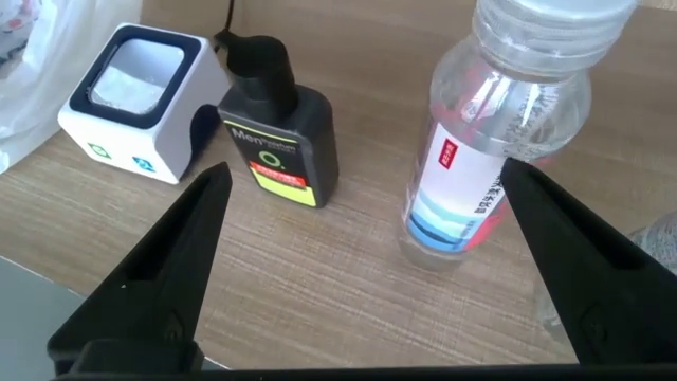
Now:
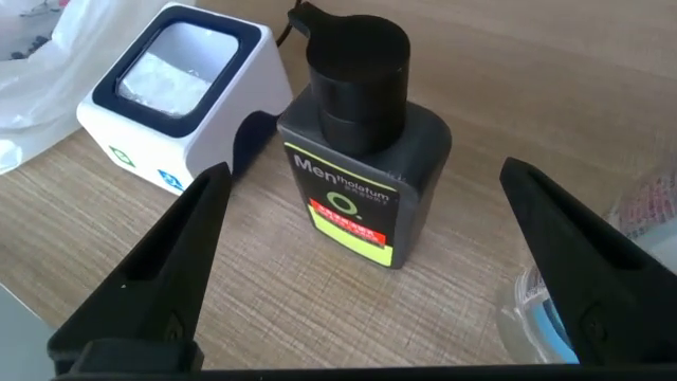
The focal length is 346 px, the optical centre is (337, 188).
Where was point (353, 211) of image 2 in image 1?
[278, 163]
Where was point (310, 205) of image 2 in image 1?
[251, 167]
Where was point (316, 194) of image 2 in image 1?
[253, 155]
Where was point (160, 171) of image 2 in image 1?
[134, 158]
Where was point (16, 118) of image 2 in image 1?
[1, 129]
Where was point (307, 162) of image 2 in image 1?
[241, 132]
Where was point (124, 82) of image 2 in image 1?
[94, 90]
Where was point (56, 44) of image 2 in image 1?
[28, 65]
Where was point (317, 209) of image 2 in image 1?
[256, 168]
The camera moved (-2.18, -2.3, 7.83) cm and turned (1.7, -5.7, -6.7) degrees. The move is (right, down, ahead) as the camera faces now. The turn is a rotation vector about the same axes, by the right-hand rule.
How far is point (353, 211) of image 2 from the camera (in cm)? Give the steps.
Match in image 1: (278, 163)
Lens distortion: small
With the camera's turn undone = (278, 163) rotated by (-1.7, 5.7, 6.7) degrees = (316, 169)
Parallax in y = 169 − 211 = -42 px
Pixels from centre = 169 − 188 = -19 px
Depth = (focal length × move down − pixels from centre × move ahead) / parallax = (346 × (-2.3) − (-19) × 7.83) / (-42) = (-795.8 − (-148.77)) / (-42) = -647.03 / (-42) = 15.4 cm
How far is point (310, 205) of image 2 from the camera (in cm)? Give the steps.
Match in image 1: (251, 167)
Lens distortion: small
With the camera's turn undone = (251, 167) rotated by (-1.7, 5.7, 6.7) degrees = (289, 170)
Parallax in y = 170 − 205 = -35 px
Pixels from centre = 170 − 188 = -18 px
Depth = (focal length × move down − pixels from centre × move ahead) / parallax = (346 × (-2.3) − (-18) × 7.83) / (-35) = (-795.8 − (-140.94)) / (-35) = -654.86 / (-35) = 18.7 cm
